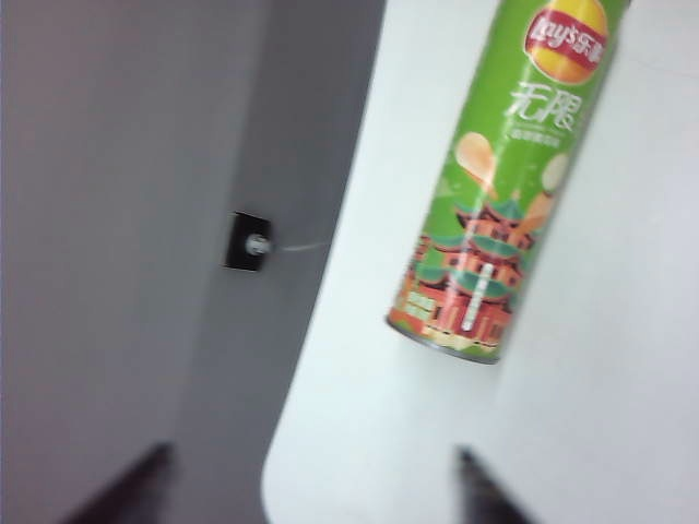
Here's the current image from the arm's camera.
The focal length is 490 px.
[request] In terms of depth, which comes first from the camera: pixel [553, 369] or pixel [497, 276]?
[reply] pixel [497, 276]
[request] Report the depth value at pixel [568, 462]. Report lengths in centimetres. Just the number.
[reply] 28.4
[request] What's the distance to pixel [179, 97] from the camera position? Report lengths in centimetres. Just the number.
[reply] 64.9
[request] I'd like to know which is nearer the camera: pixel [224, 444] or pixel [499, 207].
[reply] pixel [499, 207]
